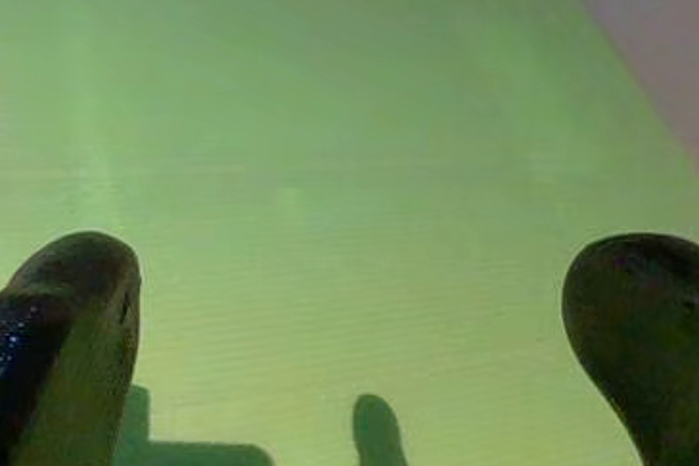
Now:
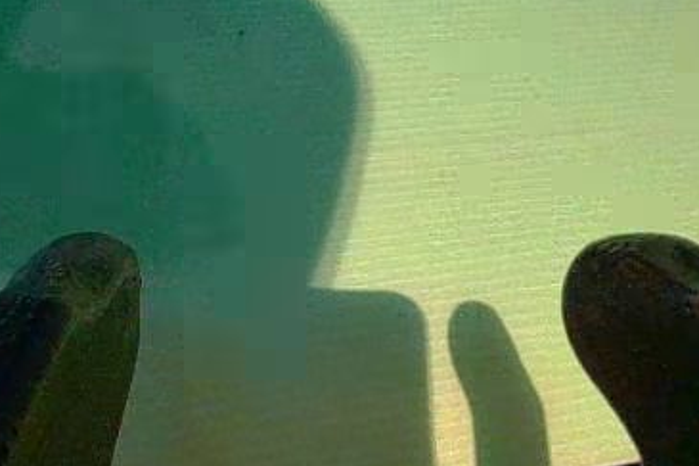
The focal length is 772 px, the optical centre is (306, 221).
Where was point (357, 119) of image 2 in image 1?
hidden
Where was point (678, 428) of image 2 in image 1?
on the gripper
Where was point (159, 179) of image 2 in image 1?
out of view
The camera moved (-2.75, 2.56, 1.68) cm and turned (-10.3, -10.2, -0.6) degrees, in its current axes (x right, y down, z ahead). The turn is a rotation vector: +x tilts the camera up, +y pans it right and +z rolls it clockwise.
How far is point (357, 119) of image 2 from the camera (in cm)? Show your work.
Match in image 1: hidden, so can't triangulate
Estimated depth ≈ 19.9 cm
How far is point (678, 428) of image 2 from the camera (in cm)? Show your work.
Match in image 1: it moves with the camera, so can't triangulate
Estimated depth ≈ 8.1 cm
